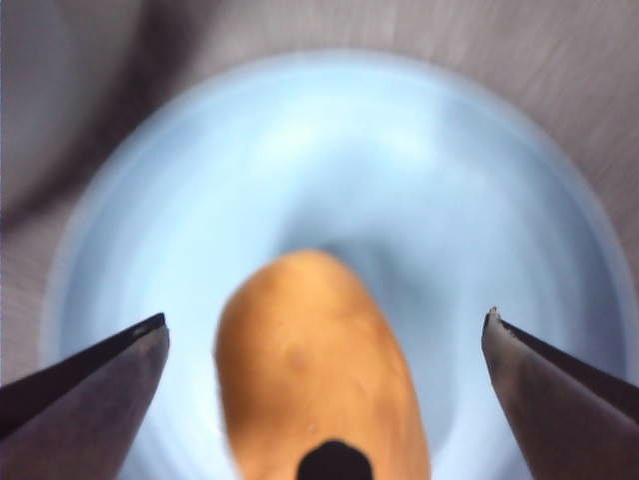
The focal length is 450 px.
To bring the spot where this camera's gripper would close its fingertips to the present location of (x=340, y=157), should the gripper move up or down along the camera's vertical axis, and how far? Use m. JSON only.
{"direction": "up", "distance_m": 0.060}

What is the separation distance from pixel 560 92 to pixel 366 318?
0.136 metres

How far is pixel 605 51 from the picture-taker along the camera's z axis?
0.639 ft

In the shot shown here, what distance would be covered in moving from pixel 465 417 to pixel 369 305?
0.221ft

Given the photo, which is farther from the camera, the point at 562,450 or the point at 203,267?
the point at 203,267

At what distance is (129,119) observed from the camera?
205 millimetres

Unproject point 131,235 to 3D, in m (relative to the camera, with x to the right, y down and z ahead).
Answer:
(-0.078, -0.001, 0.181)

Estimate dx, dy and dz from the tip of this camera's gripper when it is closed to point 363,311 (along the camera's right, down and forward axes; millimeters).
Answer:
(11, -4, 4)

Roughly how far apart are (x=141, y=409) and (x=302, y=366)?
1.69 inches

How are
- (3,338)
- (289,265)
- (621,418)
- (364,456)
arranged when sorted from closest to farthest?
(621,418) < (364,456) < (289,265) < (3,338)

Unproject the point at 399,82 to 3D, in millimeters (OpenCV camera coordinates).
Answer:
(28, -60, 175)

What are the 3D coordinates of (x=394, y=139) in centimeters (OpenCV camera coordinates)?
(2.8, -4.1, 18.5)

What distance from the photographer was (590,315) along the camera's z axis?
0.566 feet

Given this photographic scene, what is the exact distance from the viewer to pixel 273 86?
17.8 cm

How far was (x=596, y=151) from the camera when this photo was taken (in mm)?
189

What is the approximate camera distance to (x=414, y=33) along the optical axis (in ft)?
0.667

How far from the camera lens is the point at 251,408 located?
0.420 ft

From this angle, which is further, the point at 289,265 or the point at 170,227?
the point at 170,227

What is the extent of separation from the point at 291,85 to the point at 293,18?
0.051 meters

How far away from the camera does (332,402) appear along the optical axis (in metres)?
0.124

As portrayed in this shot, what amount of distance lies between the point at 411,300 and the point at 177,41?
0.159 m

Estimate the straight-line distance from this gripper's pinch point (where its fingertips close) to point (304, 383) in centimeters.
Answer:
1.8

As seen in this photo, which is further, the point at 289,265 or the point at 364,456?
the point at 289,265

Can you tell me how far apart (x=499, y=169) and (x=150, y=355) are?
14.0 cm

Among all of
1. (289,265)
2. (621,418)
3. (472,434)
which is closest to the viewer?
(621,418)

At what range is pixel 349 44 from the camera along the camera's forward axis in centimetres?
20.5

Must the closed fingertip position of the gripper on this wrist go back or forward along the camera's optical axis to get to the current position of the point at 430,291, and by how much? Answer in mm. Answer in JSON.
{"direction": "forward", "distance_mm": 46}
